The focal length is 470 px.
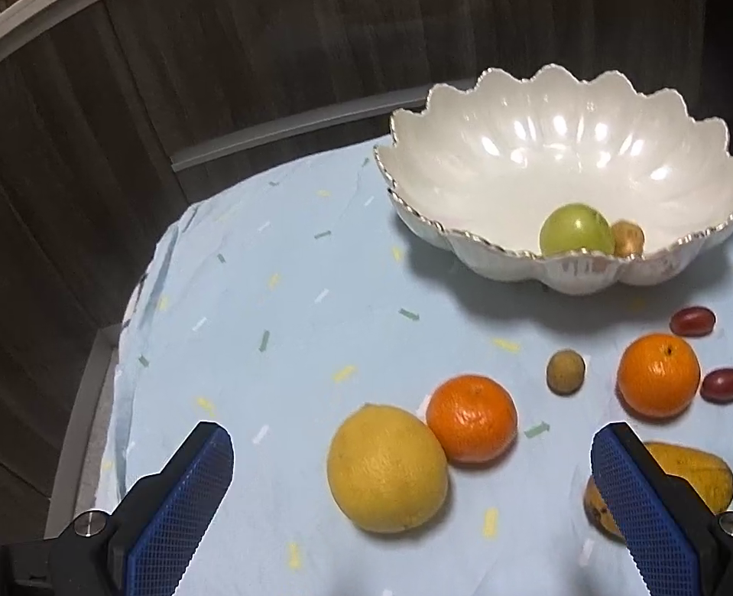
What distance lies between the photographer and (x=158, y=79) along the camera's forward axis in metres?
0.645

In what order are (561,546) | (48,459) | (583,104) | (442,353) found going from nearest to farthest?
1. (561,546)
2. (442,353)
3. (583,104)
4. (48,459)

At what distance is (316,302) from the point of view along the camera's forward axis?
329 mm

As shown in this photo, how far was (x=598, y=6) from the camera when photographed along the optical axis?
60.1cm

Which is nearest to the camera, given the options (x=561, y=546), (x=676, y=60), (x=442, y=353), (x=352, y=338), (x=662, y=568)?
(x=662, y=568)

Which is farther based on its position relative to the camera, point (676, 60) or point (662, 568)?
point (676, 60)

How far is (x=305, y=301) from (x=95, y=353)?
0.895 metres

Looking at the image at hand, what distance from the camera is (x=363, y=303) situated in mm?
321

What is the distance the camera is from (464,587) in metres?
0.179

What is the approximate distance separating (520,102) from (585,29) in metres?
0.410

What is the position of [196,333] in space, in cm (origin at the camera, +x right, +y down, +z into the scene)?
(-12.6, 2.6, 33.0)

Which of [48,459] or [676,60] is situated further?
[48,459]

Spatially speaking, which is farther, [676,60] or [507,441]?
[676,60]

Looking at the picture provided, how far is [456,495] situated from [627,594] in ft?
0.321

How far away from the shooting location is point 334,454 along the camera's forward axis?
0.198 meters

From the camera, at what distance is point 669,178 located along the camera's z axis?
323 mm

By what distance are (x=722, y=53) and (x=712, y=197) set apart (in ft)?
1.838

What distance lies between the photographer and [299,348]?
30.3 cm

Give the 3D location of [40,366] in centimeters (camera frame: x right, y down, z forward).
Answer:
(-65.8, 13.5, 77.1)

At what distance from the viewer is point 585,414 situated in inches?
8.94

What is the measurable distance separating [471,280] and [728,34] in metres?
0.702

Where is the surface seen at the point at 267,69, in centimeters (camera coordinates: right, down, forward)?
(-16.0, -35.4, 66.2)

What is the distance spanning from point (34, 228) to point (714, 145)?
1.092m
